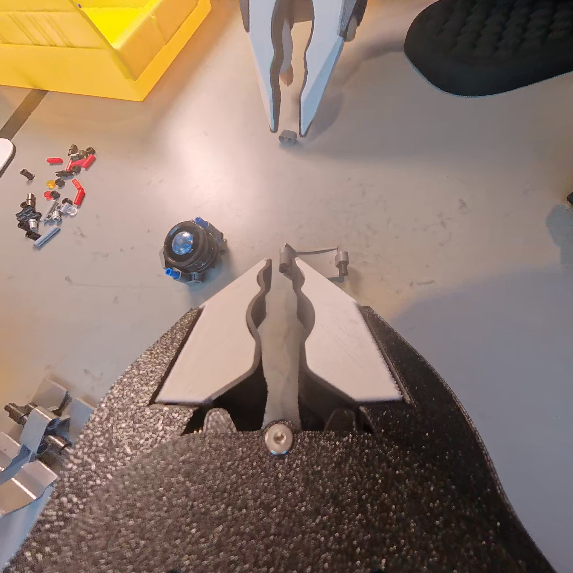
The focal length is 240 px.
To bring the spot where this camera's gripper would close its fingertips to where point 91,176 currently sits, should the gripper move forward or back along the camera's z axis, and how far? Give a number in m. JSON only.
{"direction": "forward", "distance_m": 0.090}

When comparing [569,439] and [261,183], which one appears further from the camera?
[261,183]

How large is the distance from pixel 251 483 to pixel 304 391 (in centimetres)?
3.7

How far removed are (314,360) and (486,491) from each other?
45 mm

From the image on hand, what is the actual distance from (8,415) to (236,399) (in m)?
0.191

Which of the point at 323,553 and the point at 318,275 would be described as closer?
the point at 323,553

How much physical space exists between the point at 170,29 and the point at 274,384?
14.81 inches

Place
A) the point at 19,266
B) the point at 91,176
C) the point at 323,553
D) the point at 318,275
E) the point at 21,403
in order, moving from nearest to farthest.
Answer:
the point at 323,553 → the point at 318,275 → the point at 21,403 → the point at 19,266 → the point at 91,176

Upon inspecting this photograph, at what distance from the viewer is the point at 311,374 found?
0.071 metres

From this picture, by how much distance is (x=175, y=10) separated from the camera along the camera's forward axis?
10.23 inches

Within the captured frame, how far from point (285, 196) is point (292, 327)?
110 mm

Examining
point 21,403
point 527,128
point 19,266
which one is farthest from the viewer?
point 19,266

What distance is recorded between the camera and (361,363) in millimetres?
74

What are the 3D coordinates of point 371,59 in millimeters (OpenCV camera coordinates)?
(87, -233, 247)

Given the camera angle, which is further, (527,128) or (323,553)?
(527,128)

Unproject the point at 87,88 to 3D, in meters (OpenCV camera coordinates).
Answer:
(-0.233, -0.232, 0.282)

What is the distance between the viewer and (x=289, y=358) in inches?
6.11

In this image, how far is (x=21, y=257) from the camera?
0.710ft

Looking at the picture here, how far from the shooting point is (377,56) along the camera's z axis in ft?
0.811

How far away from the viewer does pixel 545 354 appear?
0.136 m

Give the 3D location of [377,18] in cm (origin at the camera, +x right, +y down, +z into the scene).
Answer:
(10.2, -30.0, 26.9)

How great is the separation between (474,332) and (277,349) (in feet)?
0.397

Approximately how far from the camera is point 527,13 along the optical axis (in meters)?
0.206

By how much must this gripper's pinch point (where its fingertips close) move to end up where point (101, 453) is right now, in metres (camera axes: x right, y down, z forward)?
(-0.041, 0.051, -0.100)

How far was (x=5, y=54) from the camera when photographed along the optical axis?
0.272 metres

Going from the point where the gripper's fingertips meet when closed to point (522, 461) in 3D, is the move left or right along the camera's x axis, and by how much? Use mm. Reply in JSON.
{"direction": "right", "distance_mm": 119}

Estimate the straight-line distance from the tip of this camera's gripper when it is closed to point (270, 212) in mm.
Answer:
66
